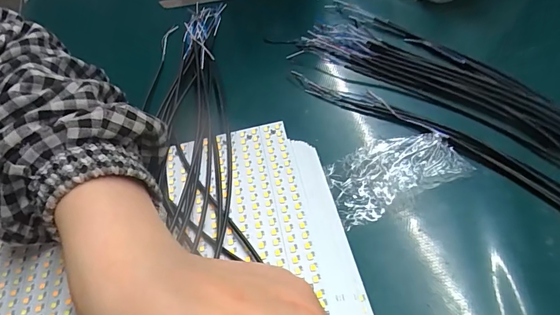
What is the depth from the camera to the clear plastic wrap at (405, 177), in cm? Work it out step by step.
Opposite edges: (341, 222), (468, 160)
Real size across the view: about 10.0 cm
Size in the image = sqrt((468 - 341)^2 + (222 - 160)^2) = 141 px
Focal length: about 380 px
Distance = focal length * real size / size in the image = 380 * 10.0 / 141 = 27.0 cm
